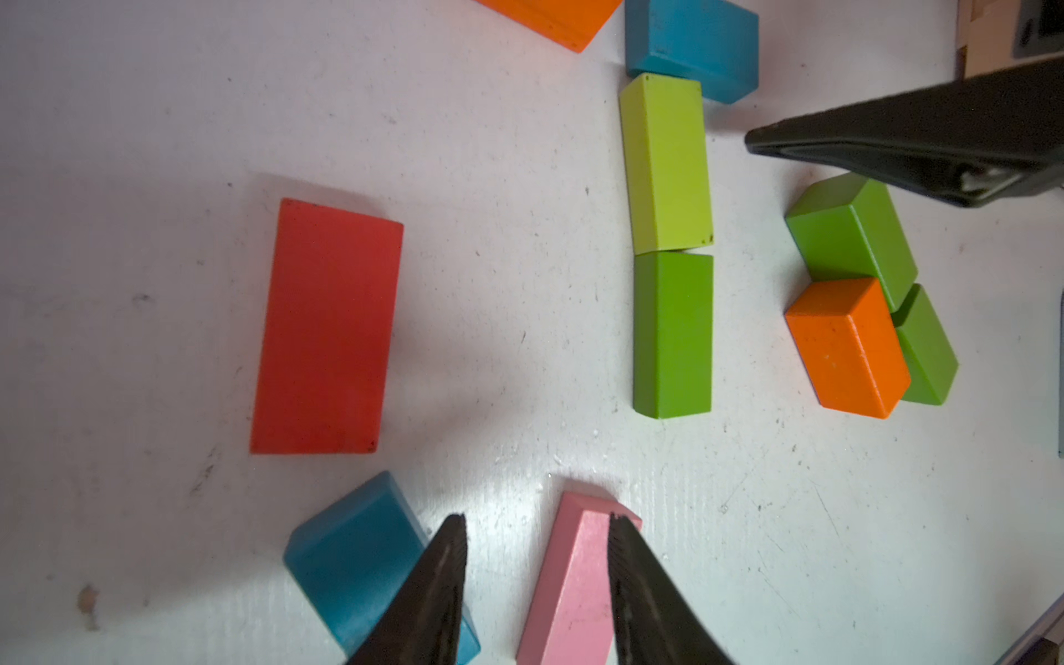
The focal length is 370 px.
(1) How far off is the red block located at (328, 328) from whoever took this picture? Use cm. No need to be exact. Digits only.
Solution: 10
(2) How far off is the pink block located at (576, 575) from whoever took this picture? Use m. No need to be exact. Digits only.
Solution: 0.13
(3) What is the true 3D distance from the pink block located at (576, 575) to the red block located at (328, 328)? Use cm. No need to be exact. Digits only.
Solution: 11
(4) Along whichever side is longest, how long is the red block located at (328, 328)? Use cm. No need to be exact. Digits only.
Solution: 6
